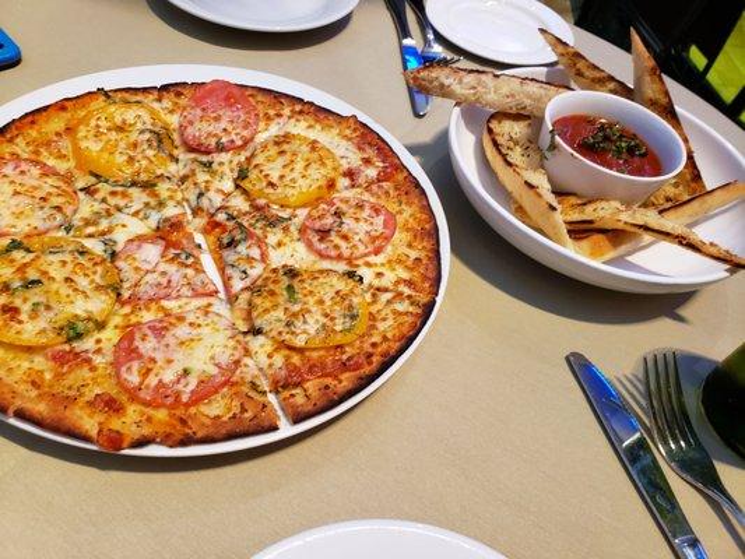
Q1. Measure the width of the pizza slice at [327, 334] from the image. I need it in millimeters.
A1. 104

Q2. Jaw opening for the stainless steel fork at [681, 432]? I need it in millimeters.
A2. 23

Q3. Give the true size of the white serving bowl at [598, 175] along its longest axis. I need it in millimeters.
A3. 99

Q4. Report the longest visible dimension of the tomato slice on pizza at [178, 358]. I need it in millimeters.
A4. 70

